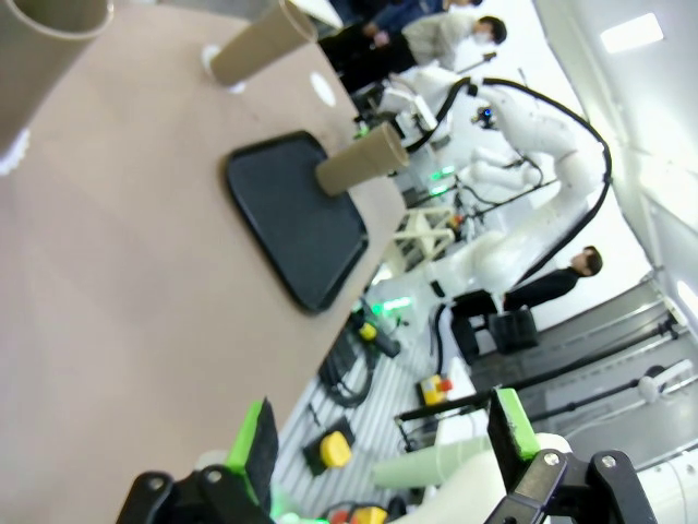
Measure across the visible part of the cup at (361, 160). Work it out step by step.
Real size ≈ 16.7 cm
Edge pixels: (319, 182), (399, 142)
Size in the image = sqrt((399 - 319)^2 + (182 - 142)^2) = 89 px
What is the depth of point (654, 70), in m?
2.239
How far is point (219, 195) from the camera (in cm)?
48.5
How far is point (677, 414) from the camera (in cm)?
233.2
